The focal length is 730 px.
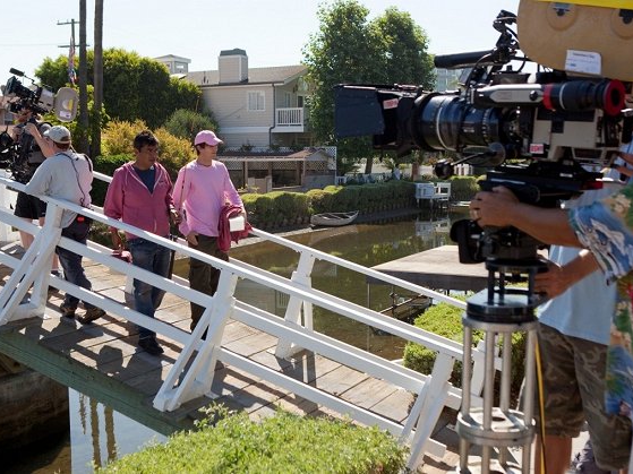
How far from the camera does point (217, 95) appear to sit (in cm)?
4065

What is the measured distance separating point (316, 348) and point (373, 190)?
85.3ft

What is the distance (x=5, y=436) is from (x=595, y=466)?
6784 mm

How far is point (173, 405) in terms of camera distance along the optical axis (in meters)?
4.28

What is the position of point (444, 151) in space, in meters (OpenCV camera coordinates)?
(0.48, -0.32, 2.72)

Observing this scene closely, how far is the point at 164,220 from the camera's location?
209 inches

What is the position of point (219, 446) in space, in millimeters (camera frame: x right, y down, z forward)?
(-404, 869, 3006)

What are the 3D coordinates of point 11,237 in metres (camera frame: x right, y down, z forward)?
(-3.28, 0.00, 7.75)

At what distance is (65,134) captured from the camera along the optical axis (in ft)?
17.8

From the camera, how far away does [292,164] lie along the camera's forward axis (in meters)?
33.8

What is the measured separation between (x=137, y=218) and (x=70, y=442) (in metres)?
4.61

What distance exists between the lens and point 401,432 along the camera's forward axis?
13.0 ft

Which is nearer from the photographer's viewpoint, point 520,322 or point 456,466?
point 520,322

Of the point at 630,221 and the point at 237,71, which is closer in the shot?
the point at 630,221

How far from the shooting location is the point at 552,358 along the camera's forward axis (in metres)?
2.96

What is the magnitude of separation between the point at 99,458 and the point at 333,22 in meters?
29.2

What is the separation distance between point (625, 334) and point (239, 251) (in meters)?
18.0

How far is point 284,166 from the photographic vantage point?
3400 centimetres

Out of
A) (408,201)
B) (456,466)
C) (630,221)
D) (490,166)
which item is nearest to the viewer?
(630,221)

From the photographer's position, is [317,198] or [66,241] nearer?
[66,241]

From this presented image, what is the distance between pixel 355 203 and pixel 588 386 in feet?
84.3

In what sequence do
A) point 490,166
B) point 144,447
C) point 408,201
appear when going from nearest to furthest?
1. point 490,166
2. point 144,447
3. point 408,201

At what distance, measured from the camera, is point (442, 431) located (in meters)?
4.48
